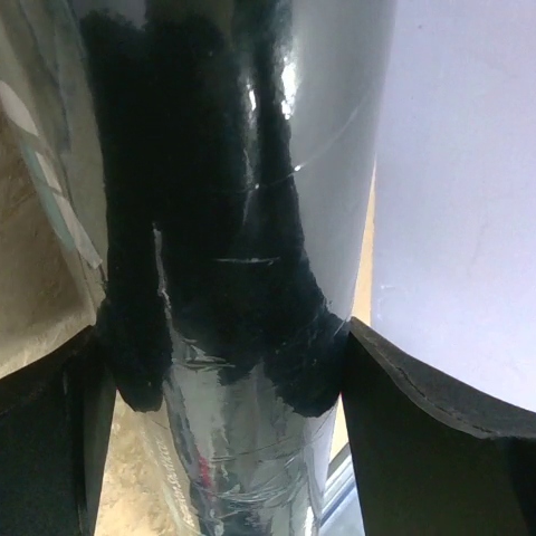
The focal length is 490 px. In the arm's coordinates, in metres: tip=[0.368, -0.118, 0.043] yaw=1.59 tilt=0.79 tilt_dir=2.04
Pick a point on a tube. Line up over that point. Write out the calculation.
Tube: at (191, 106)
Spot straight below the gripper: (229, 325)
Gap right in the picture ~ -0.036 m
Gap up in the picture ~ 0.078 m
Picture right, in the arm's axes = (cos(yaw), sin(yaw)) = (cos(1.59), sin(1.59)) = (-0.019, 1.000)
Picture up, in the arm's axes = (-sin(yaw), cos(yaw)) = (-1.000, -0.019)
Move = gap right * picture right + gap up * picture up = -0.036 * (-0.019, 1.000) + 0.078 * (-1.000, -0.019) = (-0.077, -0.037) m
Goal = tip + move = (0.368, -0.118) + (-0.077, -0.037) = (0.291, -0.155) m
Length of the move = sqrt((-0.077)**2 + (-0.037)**2) = 0.085 m
Already lined up (within 0.02 m)? 0.085 >= 0.02, so no
